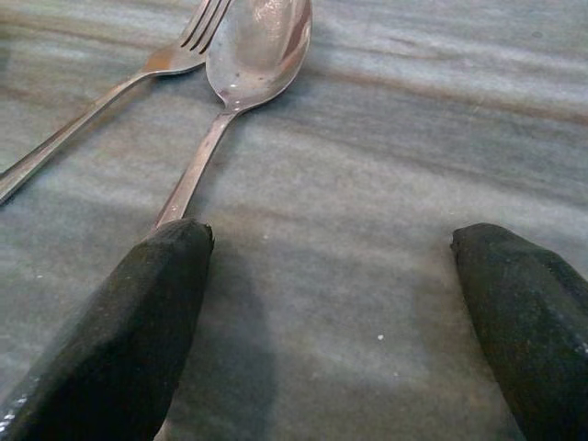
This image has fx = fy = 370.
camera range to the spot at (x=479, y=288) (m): 0.084
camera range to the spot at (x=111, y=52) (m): 0.167
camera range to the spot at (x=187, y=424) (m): 0.081
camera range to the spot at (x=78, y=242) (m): 0.110
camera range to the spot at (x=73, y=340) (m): 0.055
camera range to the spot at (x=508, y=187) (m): 0.112
